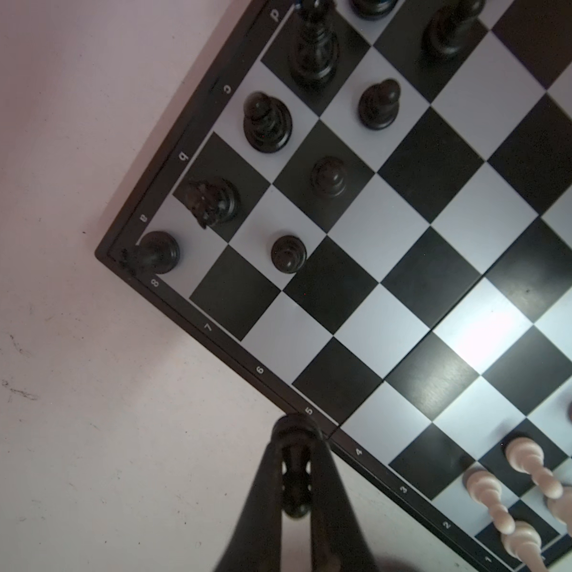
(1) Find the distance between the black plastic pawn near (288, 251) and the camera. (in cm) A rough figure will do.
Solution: 14
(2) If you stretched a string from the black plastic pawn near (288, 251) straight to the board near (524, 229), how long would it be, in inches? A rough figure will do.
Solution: 4
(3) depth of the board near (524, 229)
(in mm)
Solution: 137
